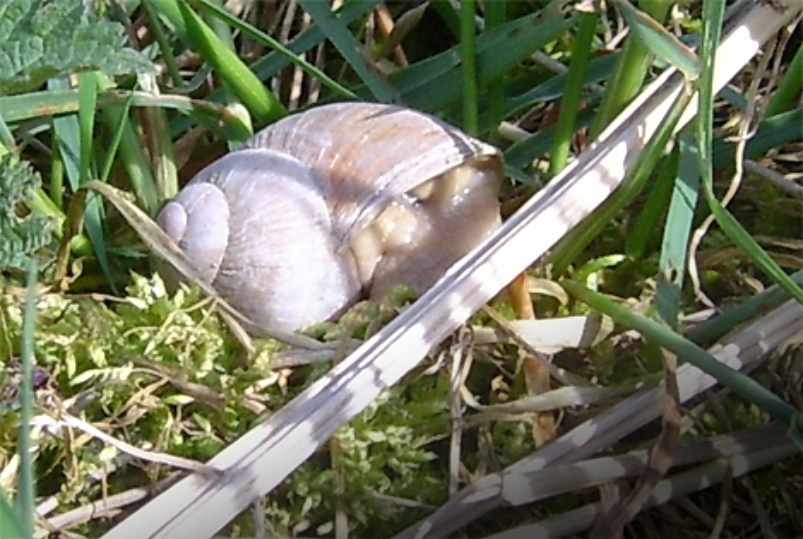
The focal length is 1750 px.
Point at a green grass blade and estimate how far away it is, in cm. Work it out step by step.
Position in the image: (685, 351)
Edge pixels: (562, 281), (793, 414)
Size in the image = √((793 − 562)² + (414 − 281)²) = 267 px
Real size ≈ 3.0 cm
Depth = focal length × real size / size in the image = 1750 × 3.0 / 267 = 19.7 cm
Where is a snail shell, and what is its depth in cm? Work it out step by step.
Position in the image: (336, 209)
Edge pixels: (182, 247), (500, 171)
Size in the image = √((500 − 182)² + (247 − 171)²) = 327 px
Real size ≈ 4.2 cm
Depth = focal length × real size / size in the image = 1750 × 4.2 / 327 = 22.5 cm
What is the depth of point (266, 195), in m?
0.222
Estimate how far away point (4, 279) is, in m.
0.221
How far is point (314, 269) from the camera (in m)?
0.220
